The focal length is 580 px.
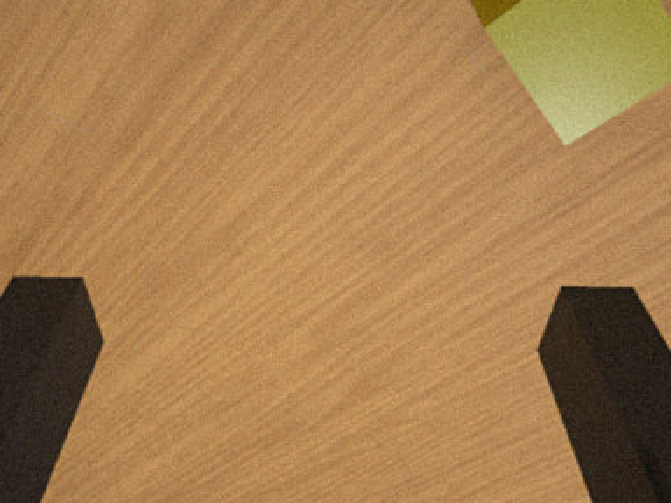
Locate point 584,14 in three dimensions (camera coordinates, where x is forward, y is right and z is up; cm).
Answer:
(17.2, 7.2, 6.9)

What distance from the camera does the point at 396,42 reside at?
0.662ft

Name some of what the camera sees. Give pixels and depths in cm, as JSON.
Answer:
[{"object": "block", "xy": [584, 25], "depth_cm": 17.4}]

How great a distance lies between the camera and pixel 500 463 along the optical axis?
38.2 cm

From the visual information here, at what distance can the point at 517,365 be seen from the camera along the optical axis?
0.32 m

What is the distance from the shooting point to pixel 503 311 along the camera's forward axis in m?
0.29

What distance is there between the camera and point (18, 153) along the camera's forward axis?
0.752ft

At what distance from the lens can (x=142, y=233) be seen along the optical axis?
0.842 ft

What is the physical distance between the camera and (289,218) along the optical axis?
0.25m

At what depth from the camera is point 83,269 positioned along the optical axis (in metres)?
0.27
